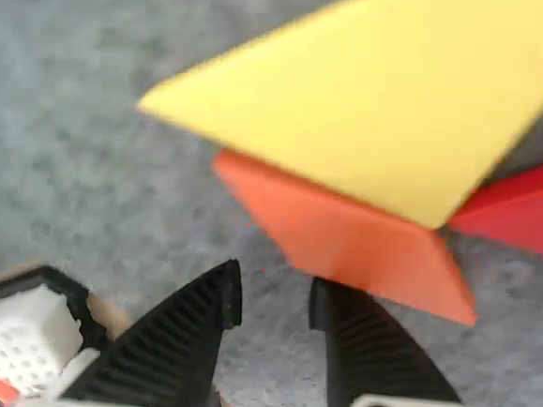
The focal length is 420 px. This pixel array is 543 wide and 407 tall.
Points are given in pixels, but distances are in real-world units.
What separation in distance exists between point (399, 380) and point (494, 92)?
0.057 metres

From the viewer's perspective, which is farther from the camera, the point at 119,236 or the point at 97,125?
the point at 119,236

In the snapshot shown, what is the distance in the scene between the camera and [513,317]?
111 millimetres

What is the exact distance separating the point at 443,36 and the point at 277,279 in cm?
7.8

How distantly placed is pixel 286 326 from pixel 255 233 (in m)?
0.039

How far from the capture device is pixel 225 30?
0.087 meters

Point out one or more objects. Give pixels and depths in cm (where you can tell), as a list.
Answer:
- white base block (18, 330)
- yellow triangle (378, 114): 8.1 cm

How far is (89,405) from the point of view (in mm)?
74

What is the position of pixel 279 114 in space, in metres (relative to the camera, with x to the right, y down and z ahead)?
(0.002, -0.018, 0.087)

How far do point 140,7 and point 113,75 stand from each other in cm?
1.8

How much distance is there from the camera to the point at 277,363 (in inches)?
5.92

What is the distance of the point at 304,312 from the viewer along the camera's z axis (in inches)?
5.10

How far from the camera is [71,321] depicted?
0.511ft

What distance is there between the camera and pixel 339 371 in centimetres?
8.6

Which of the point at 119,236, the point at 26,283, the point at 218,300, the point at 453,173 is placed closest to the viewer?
the point at 453,173

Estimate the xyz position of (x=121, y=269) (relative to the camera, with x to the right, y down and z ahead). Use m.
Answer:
(-0.050, 0.022, 0.141)

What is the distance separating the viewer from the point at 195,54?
0.091 m
